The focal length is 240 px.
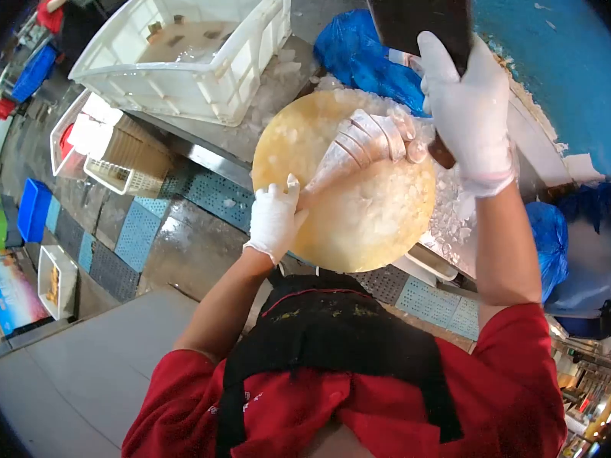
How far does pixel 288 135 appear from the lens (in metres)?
0.458

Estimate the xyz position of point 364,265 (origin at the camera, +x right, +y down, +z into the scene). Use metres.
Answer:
(0.119, 0.074, 0.460)

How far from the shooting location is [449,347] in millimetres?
194

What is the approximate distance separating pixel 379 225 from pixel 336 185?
12.1cm

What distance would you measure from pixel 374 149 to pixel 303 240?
0.229m

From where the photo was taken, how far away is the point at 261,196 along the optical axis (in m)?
0.400

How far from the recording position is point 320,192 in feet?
1.479

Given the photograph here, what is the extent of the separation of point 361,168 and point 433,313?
1224 mm

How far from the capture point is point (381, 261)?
46.5 centimetres

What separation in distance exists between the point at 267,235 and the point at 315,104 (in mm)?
310

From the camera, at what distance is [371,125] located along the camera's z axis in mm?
429

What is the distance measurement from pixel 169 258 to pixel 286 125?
1.175m

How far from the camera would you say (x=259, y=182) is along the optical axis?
17.85 inches

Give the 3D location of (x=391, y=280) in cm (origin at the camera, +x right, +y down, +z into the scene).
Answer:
(47.1, 28.4, 121.6)

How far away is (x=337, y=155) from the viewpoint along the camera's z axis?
1.432ft

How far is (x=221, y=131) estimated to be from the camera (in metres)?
0.487

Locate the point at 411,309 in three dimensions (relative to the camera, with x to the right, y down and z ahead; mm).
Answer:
(629, 477, 1233)
